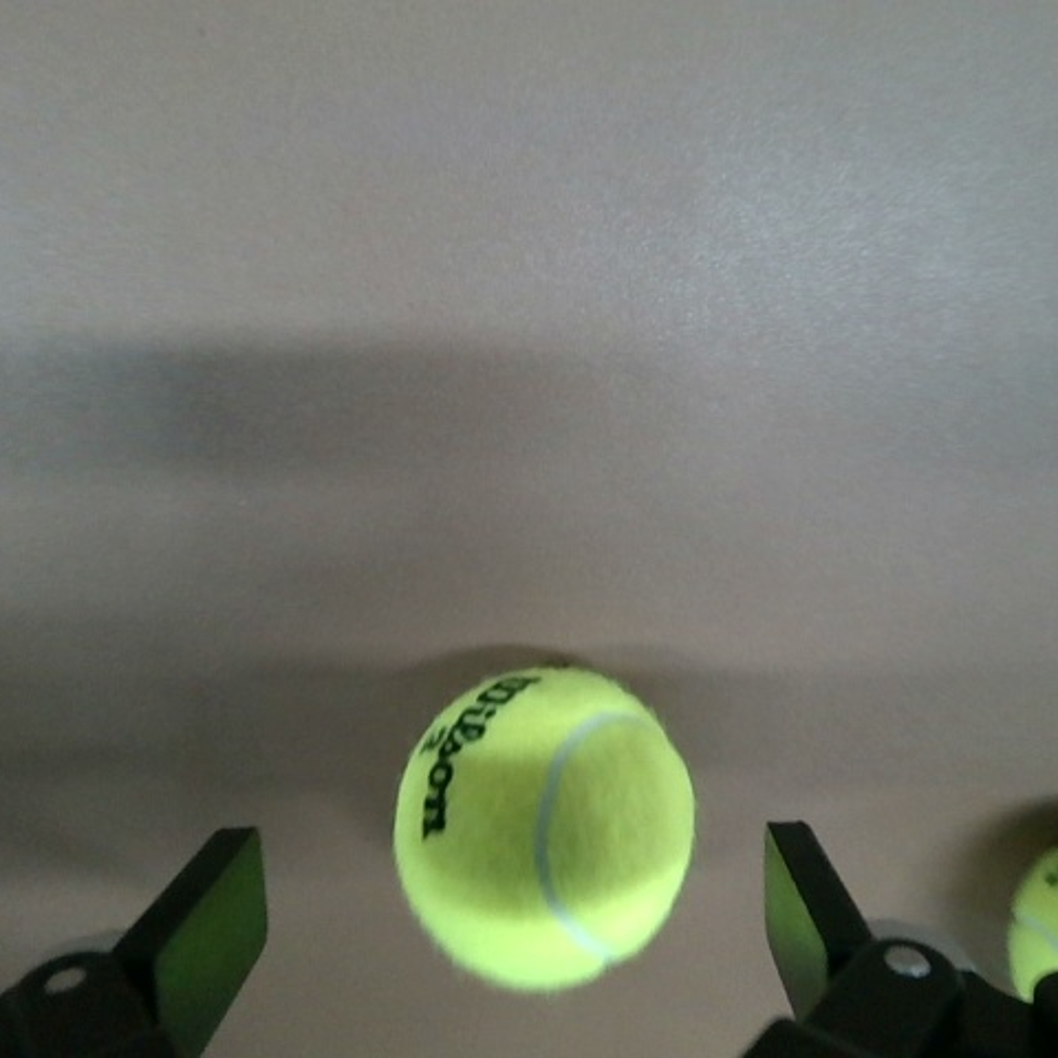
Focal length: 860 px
To pick up the tennis ball seen at [545, 814], how wide is it across? Answer: approx. 61 millimeters
Estimate the distance between the camera and the tennis ball seen at [545, 814]. Answer: approx. 160 millimeters
